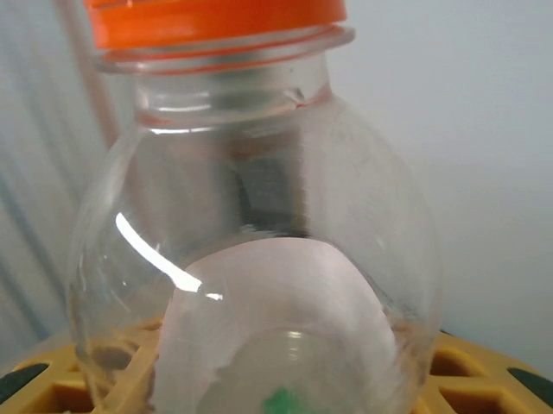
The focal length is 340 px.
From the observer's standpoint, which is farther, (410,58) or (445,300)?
(445,300)

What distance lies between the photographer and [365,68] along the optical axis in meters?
0.592

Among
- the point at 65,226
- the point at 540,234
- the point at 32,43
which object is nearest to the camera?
the point at 540,234

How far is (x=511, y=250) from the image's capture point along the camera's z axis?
0.527 m

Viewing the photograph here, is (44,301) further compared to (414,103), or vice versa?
(44,301)

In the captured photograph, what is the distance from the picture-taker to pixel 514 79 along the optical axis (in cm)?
43.4

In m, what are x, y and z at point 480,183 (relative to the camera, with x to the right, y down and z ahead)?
(0.318, -0.033, 0.521)

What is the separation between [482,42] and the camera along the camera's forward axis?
44.4cm

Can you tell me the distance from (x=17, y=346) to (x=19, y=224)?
0.953ft

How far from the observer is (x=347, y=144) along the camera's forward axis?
63.8cm

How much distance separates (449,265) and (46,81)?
0.834 metres

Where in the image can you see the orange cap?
(217,17)

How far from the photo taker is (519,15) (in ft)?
1.330

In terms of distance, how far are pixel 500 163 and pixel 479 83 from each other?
0.389ft

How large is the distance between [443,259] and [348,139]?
285 millimetres

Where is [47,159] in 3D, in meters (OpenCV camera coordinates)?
(-0.460, -0.091, 0.683)

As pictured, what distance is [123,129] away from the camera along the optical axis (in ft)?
2.502

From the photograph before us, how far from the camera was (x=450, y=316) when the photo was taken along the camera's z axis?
670 millimetres
